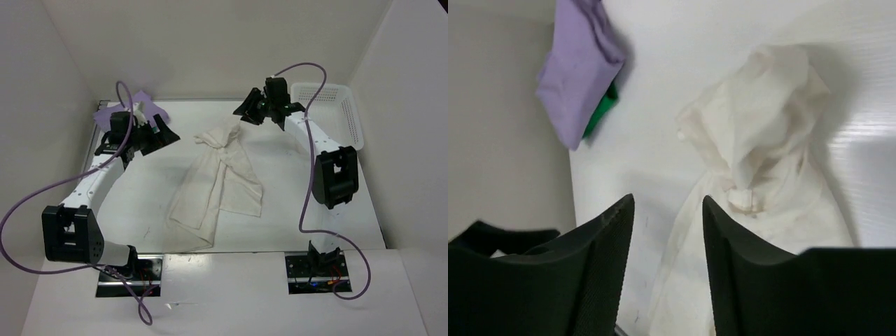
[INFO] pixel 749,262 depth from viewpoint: 2.4 inches
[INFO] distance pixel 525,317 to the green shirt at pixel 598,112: 20.0 inches
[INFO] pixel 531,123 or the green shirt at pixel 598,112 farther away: pixel 531,123
